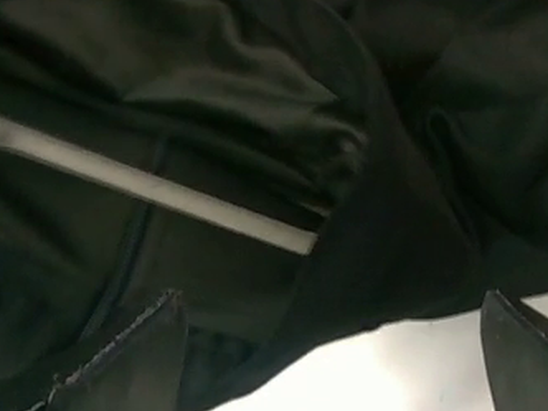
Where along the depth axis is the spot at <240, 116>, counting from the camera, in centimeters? 26.6 centimeters.
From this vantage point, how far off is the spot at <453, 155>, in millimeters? 296 millimeters.
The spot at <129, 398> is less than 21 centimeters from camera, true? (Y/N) Y.
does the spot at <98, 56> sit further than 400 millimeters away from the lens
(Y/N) N.
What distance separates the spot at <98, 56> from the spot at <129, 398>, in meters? 0.190 meters.
